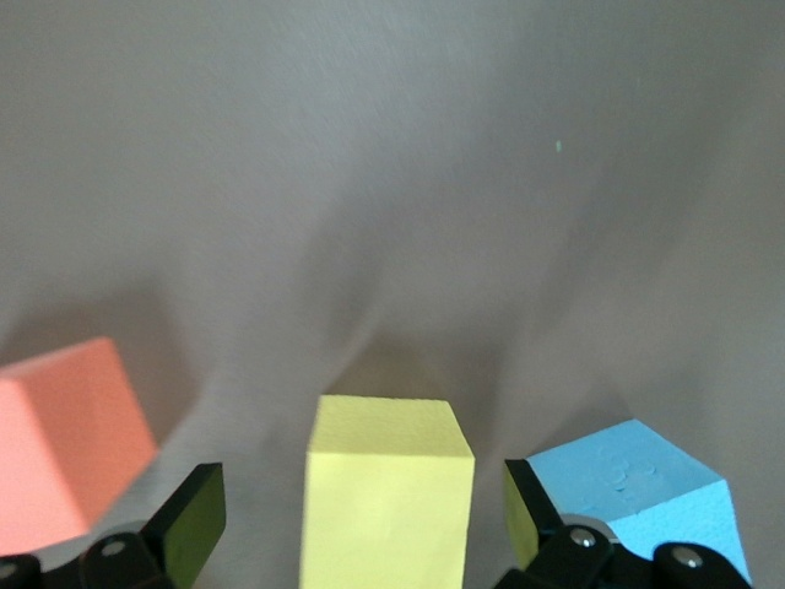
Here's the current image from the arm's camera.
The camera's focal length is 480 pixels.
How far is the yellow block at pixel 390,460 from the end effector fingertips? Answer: 12 millimetres.
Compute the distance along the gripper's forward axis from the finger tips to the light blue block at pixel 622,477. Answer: 33 millimetres.
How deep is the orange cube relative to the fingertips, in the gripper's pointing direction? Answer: 13 millimetres.
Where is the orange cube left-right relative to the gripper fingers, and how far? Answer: Left 107 millimetres.
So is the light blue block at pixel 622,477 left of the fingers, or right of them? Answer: Right.
